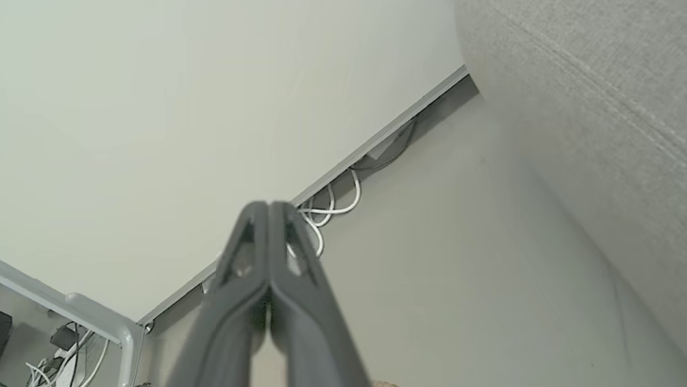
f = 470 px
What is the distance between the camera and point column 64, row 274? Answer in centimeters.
87.9 centimeters

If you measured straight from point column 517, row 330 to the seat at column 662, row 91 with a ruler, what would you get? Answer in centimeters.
40.3 centimeters

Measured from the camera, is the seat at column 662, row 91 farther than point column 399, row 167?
no

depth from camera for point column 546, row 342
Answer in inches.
21.4 inches

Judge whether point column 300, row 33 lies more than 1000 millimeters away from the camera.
no

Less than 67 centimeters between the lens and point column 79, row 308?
no

